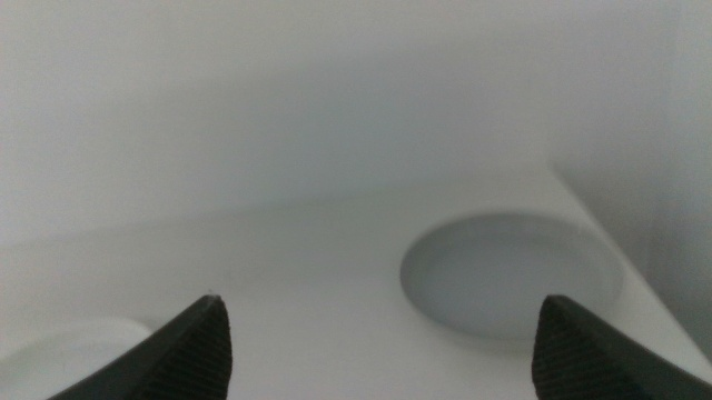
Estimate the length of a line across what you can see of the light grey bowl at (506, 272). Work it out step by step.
Actual size ≈ 17.8 cm
Opposite edges: (399, 275), (622, 275)
Size in pixels = 622 - 399 = 223 px
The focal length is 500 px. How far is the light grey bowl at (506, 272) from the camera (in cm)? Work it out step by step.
Depth = focal length · actual size / size in pixels = 500 · 17.8 / 223 = 39.9 cm
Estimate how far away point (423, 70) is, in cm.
57.2
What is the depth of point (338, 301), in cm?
45.4
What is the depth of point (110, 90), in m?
0.58
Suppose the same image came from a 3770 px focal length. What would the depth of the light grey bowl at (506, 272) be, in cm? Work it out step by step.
Depth = focal length · actual size / size in pixels = 3770 · 17.8 / 223 = 300.9 cm
